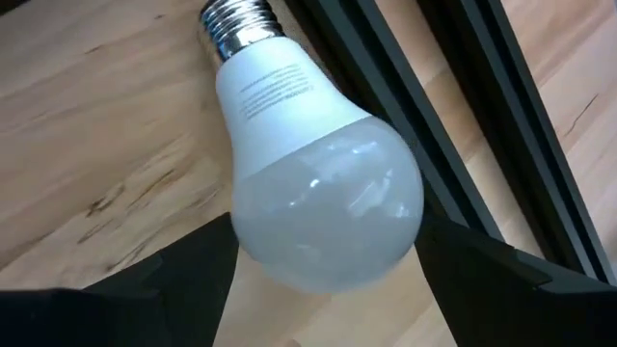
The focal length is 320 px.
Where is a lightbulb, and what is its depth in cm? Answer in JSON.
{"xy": [313, 173], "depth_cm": 8.2}
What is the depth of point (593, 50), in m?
0.185
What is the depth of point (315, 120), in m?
0.088
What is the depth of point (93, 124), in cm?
10.9
